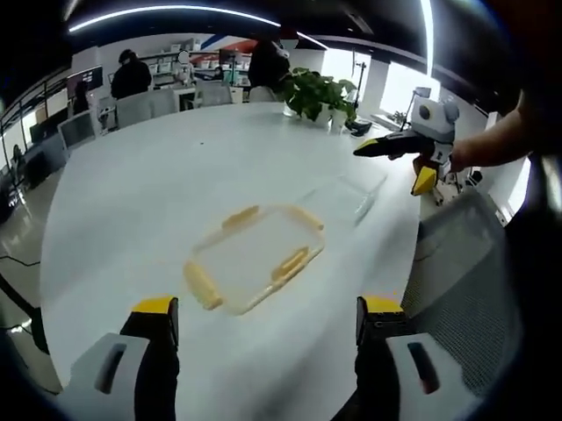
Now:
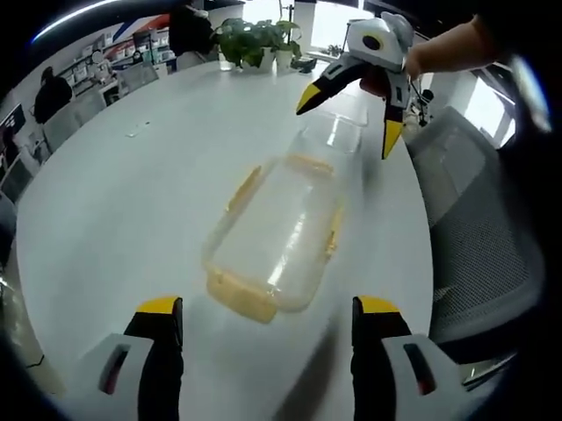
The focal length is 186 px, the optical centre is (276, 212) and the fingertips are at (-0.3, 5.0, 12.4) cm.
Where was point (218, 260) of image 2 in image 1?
[201, 257]
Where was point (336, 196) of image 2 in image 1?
[310, 246]
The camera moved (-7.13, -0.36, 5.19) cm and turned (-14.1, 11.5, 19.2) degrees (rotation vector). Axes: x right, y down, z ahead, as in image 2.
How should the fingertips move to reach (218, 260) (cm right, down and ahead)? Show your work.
Same point in image 1: (201, 257)
Lens distortion: small
Without the rotation = (201, 257) rotated by (14.1, -11.5, -19.2) degrees = (172, 243)
Parallax in x = 172 - 218 = -46 px
Pixels from centre = 172 - 276 = -104 px
Depth = (focal length * move right - pixels from centre * move ahead) / parallax = (186 * (-7.13) - (-104) * 5.19) / (-46) = (-1326.18 - (-539.76)) / (-46) = -786.42 / (-46) = 17.1 cm
Right of the camera ≈ -5.7 cm
Down from the camera ≈ 4.6 cm
Offset = (right, down, depth) - fingertips = (-5.7, 4.6, 17.1) - (-0.3, 5.0, 12.4) = (-5.4, -0.4, 4.7) cm
Between the fingers? no
